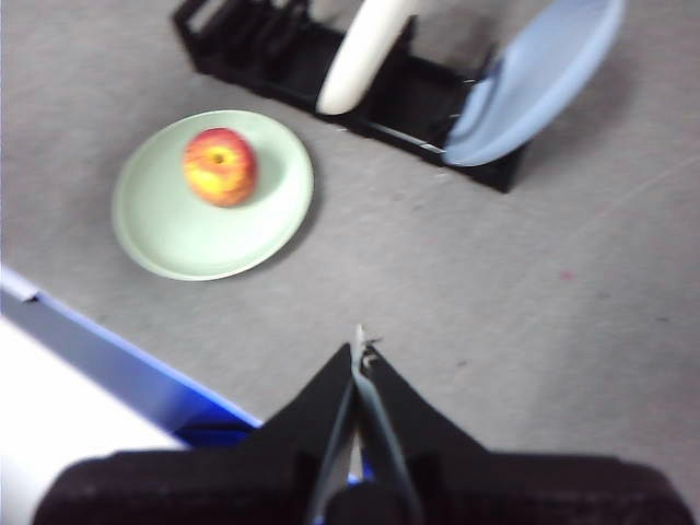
Q1. For a two-finger grasp, how wide is the green plate?
A) 360 millimeters
B) 200 millimeters
A1. B

Q2. Hey, how wide's the apple?
A) 67 millimeters
B) 144 millimeters
C) 31 millimeters
D) 14 millimeters
A2. A

Q3. Not the pixel distance, the real one: how far is the apple at pixel (220, 166) from the green plate at pixel (183, 237)?
A) 20 millimeters
B) 33 millimeters
C) 90 millimeters
D) 54 millimeters
A3. C

